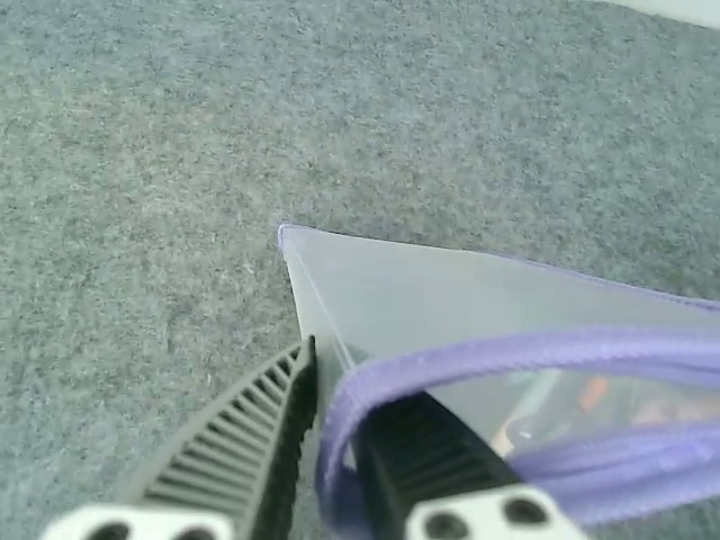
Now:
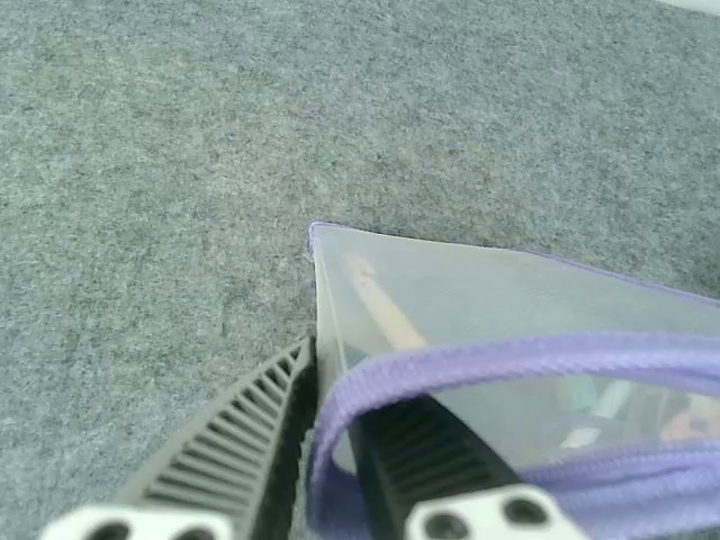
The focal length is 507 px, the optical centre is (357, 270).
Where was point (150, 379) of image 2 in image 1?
[99, 402]
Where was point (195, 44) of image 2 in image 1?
[119, 71]
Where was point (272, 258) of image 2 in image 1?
[213, 271]
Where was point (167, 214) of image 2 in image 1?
[104, 239]
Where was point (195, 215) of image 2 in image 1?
[132, 237]
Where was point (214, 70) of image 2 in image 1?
[140, 94]
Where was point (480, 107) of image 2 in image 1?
[404, 109]
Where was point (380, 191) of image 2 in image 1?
[314, 198]
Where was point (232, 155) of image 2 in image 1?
[165, 176]
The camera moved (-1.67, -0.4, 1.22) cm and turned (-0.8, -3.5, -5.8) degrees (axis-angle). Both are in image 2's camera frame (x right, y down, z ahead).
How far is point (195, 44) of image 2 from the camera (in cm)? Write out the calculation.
In image 1: (119, 71)
Lens distortion: small
With the camera's turn undone = (119, 71) rotated by (0.8, 3.5, 5.8) degrees = (175, 47)
Shift in x = 175 - 195 = -20 px
Pixels from centre = 175 - 357 = -182 px
Depth = (focal length · move right - pixels from centre · move ahead) / shift = (507 · (-1.67) - (-182) · 1.22) / (-20) = (-846.69 - (-222.04)) / (-20) = -624.65 / (-20) = 31.2 cm
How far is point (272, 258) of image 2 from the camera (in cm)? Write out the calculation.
In image 1: (213, 271)
Lens distortion: small
With the camera's turn undone = (213, 271) rotated by (0.8, 3.5, 5.8) degrees = (247, 251)
Shift in x = 247 - 272 = -25 px
Pixels from centre = 247 - 357 = -110 px
Depth = (focal length · move right - pixels from centre · move ahead) / shift = (507 · (-1.67) - (-110) · 1.22) / (-25) = (-846.69 - (-134.2)) / (-25) = -712.49 / (-25) = 28.5 cm
